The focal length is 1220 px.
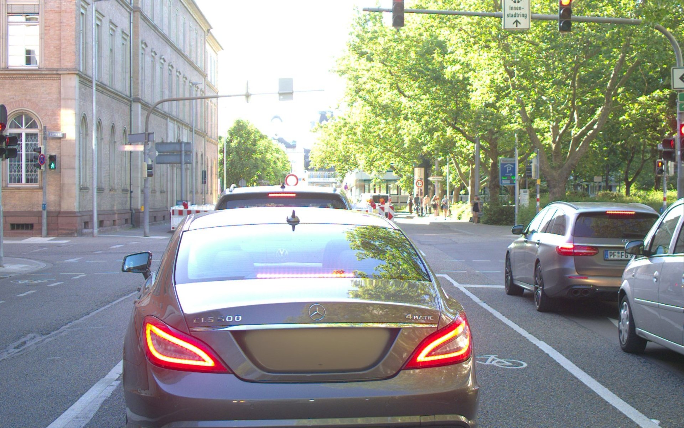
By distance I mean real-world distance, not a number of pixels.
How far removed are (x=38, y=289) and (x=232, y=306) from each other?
15653 millimetres

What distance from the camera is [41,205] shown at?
44385 millimetres

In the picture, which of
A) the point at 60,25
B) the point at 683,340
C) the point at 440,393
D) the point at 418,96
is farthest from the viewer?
the point at 418,96

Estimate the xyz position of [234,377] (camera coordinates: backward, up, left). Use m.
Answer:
(-5.74, -0.78, 0.49)

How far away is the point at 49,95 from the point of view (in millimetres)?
44337

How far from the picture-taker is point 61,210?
44.4 meters

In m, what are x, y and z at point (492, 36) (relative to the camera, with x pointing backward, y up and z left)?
(-48.71, 6.87, -6.11)

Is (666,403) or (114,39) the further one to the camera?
(114,39)

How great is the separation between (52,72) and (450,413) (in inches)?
1594

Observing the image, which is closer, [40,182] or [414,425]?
[414,425]

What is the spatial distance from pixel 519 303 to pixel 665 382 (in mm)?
7378

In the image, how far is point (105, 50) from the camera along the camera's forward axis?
4474cm

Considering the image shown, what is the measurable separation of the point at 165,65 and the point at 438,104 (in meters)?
16.9

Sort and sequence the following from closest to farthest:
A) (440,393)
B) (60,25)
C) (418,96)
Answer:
(440,393) < (60,25) < (418,96)

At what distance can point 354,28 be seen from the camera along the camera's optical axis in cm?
7090

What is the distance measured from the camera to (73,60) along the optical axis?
1741 inches

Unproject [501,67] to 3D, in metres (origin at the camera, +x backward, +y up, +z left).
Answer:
(-53.77, 6.19, -7.14)

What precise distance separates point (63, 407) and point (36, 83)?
3700cm

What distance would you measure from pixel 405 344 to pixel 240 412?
83cm

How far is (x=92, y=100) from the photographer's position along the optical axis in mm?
45442

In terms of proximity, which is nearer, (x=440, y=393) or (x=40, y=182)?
(x=440, y=393)

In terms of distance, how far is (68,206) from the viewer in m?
44.4

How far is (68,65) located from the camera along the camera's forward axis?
44330 millimetres
